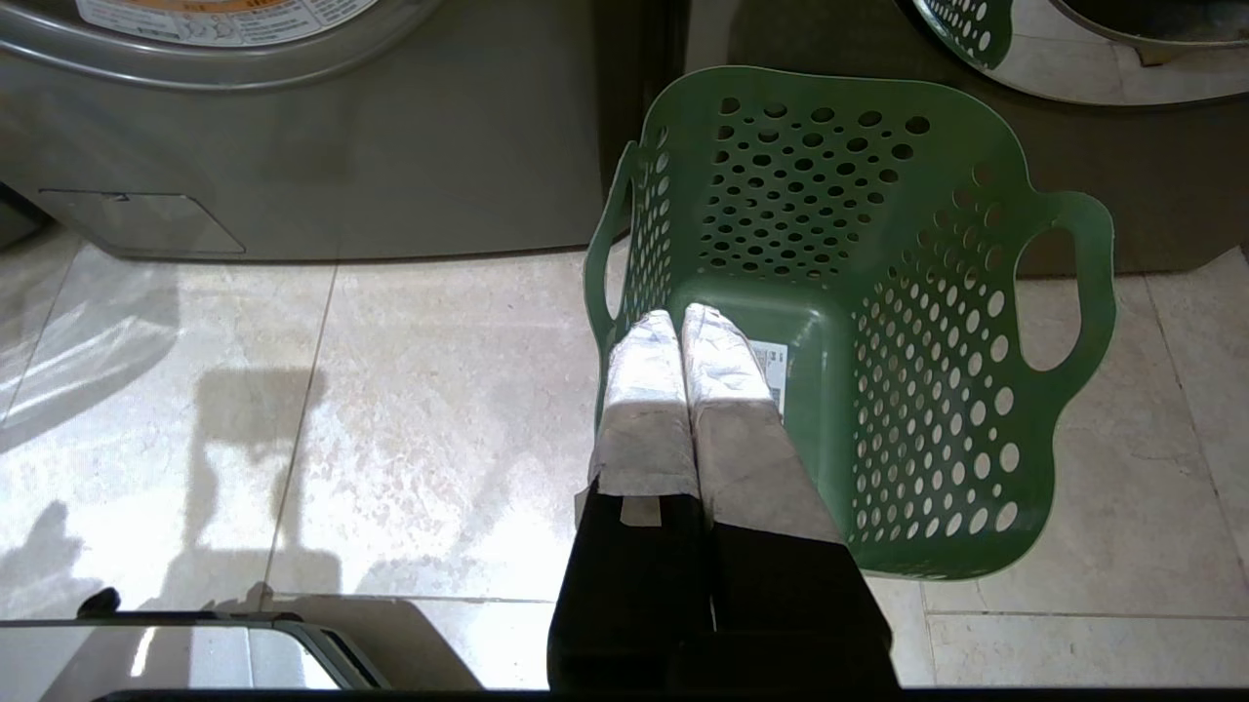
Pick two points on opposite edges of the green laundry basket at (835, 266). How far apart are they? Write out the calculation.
Real size: about 35.4 cm
Edge pixels: (647, 118), (1052, 438)
Size in the image = sqrt((1052 - 647)^2 + (438 - 118)^2) = 516 px
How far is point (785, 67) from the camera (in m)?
0.50
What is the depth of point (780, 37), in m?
0.47
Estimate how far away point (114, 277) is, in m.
0.77
